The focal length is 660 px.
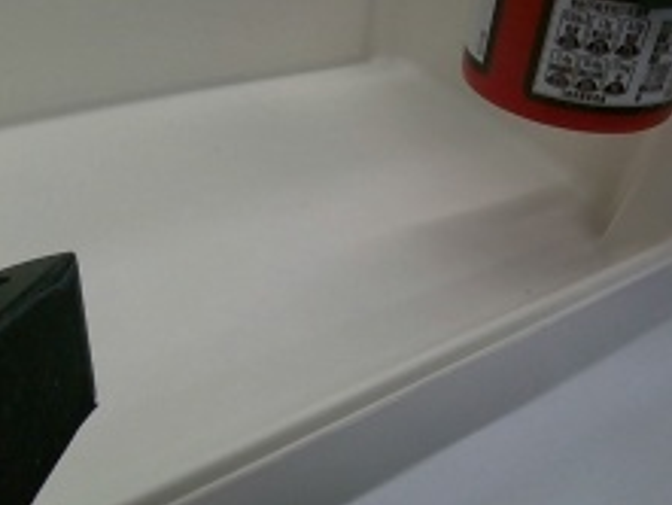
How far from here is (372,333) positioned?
0.20m

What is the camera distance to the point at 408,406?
18.1 cm

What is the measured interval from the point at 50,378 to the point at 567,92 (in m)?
0.15

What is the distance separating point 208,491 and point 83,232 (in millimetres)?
120

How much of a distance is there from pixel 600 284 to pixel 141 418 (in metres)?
0.13

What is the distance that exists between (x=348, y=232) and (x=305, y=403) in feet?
0.25

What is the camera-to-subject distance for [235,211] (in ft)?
0.78

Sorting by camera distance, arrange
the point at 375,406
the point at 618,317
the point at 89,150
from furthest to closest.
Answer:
1. the point at 89,150
2. the point at 618,317
3. the point at 375,406

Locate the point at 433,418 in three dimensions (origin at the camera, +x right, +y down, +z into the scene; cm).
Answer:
(2.7, 4.5, 17.9)

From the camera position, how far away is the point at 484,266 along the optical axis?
227 mm

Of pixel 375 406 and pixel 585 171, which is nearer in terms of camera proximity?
pixel 375 406

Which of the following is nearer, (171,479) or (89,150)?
(171,479)

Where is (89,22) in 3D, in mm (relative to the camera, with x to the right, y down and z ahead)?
(-97, -91, 264)

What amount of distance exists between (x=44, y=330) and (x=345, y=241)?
0.516ft

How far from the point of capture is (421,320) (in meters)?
0.21

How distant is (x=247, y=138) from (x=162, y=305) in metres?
0.10

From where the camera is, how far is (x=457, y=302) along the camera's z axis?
0.21 metres

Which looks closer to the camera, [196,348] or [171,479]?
[171,479]

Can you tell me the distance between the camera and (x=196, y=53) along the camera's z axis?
0.961 ft

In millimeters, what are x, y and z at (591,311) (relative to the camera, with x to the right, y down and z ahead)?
(84, 20, 216)

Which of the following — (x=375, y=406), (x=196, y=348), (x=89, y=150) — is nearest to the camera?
(x=375, y=406)

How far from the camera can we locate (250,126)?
283mm

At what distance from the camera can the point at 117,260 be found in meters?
0.21
